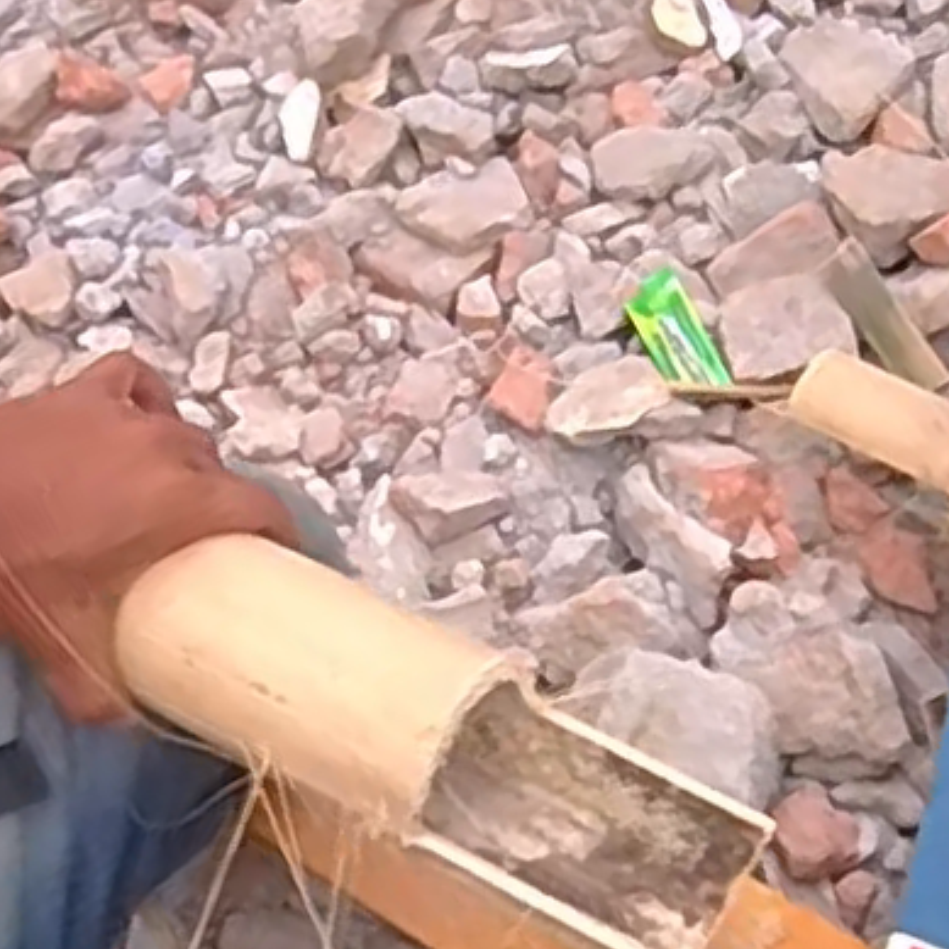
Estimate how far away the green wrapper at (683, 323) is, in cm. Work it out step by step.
Opposite edges: (652, 272), (717, 390)
Real size ≈ 8.2 cm
Apparent size = √((717 - 652)² + (390 - 272)²) = 135 px
Focal length ≈ 1460 px
Depth = focal length · real size / apparent size = 1460 · 8.2 / 135 = 88.7 cm
